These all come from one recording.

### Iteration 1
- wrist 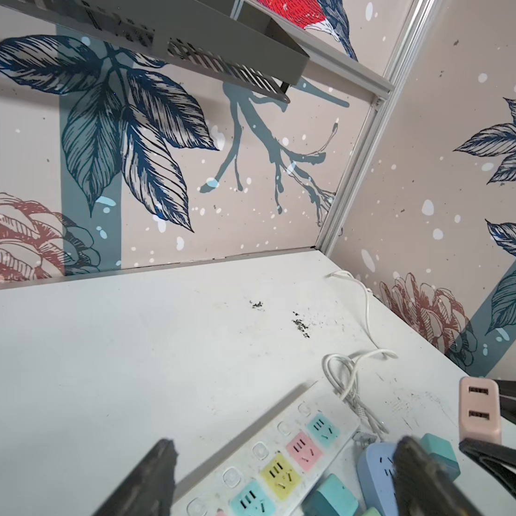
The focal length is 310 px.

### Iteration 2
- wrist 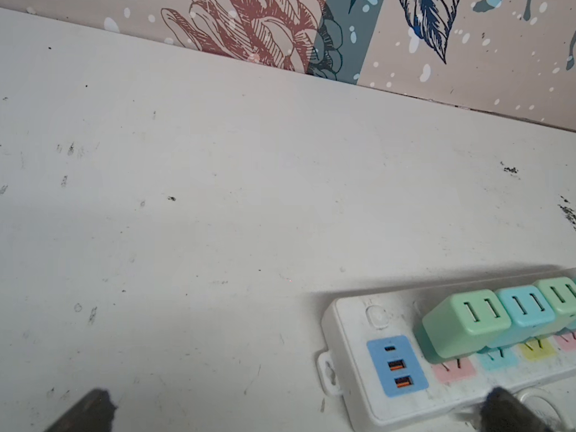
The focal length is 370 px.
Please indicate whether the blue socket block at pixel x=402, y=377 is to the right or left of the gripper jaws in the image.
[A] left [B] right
[B] right
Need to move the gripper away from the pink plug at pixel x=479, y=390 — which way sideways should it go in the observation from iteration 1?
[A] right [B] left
[B] left
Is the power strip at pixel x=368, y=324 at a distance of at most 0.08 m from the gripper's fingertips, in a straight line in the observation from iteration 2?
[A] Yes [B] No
[B] No
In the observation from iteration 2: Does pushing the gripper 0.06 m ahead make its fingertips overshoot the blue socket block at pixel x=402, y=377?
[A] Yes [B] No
[B] No
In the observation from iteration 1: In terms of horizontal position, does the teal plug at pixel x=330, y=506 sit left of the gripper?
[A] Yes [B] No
[B] No
